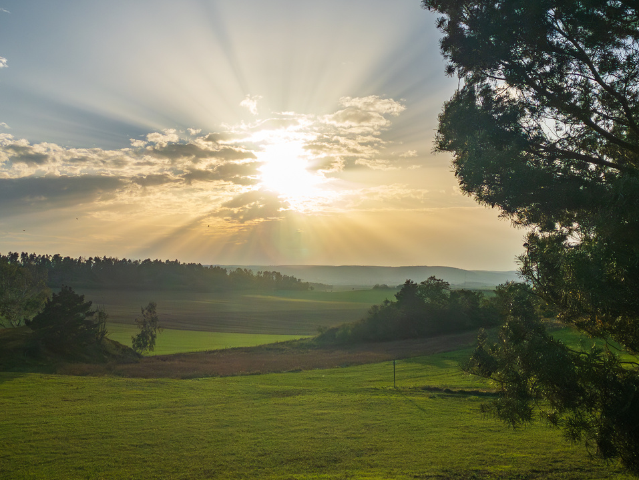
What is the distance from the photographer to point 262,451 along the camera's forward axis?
15856 millimetres

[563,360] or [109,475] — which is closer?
[563,360]

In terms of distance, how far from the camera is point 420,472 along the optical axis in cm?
1411

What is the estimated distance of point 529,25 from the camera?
29.7 ft

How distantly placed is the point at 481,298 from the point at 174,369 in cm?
4680

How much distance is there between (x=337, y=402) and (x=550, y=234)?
1786cm

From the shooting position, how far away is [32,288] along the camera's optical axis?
5898 cm

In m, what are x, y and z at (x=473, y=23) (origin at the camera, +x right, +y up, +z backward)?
(3.30, 4.72, -9.87)

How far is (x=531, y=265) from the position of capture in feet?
28.2

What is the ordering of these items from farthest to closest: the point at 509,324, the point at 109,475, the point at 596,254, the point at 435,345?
1. the point at 435,345
2. the point at 109,475
3. the point at 509,324
4. the point at 596,254

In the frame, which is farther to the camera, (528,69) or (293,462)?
(293,462)

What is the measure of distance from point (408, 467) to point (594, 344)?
8.27 m

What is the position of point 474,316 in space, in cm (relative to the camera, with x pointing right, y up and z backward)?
(2099, -1022, -6566)

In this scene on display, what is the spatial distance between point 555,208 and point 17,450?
17384mm

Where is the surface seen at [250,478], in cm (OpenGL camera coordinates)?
(-199, -663, -1331)

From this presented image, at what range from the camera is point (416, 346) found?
54246 millimetres

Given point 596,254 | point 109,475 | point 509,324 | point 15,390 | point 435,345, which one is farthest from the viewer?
point 435,345

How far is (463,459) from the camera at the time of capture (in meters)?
15.4

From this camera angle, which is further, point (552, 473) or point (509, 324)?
point (552, 473)

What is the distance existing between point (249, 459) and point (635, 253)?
1264cm

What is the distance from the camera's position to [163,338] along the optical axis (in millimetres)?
72077

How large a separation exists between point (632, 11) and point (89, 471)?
55.8 ft

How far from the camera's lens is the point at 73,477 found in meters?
13.0
